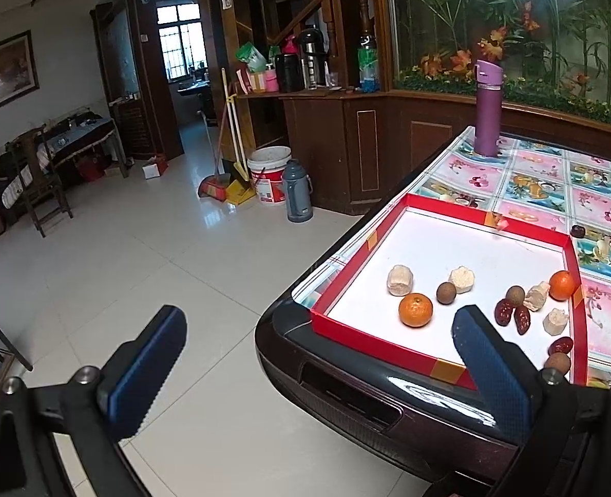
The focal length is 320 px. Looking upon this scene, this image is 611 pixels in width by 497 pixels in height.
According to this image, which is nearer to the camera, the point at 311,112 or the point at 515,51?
the point at 515,51

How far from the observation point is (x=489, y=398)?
75mm

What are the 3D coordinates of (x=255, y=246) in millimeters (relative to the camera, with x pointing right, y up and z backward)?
(-278, 10, -1747)

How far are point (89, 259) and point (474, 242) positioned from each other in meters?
2.269

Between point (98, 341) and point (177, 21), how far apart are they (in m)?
5.208

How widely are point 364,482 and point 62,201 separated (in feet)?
10.897

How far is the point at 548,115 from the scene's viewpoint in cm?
99.4

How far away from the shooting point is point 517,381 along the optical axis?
0.064m

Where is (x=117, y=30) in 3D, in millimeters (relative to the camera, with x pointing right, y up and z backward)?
(-2597, 2827, -2924)

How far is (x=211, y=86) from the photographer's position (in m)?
2.052

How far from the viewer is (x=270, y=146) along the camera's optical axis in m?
2.199

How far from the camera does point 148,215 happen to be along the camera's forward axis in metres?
2.244

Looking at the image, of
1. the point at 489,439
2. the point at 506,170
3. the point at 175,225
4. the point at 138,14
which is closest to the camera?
the point at 489,439

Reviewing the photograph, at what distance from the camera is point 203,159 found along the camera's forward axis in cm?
314.2

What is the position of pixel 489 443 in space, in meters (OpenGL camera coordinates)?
(0.142, -0.160, -0.186)

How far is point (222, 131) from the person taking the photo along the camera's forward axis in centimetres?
215.6

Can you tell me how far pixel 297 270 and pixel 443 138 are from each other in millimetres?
991

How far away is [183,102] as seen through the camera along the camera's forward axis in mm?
3846

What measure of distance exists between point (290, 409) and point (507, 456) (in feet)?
2.937

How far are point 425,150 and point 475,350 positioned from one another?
163.4 cm

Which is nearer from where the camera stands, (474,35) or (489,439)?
(489,439)

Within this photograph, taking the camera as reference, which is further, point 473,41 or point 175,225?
point 175,225

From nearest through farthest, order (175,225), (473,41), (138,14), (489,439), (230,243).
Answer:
(489,439) < (473,41) < (230,243) < (175,225) < (138,14)
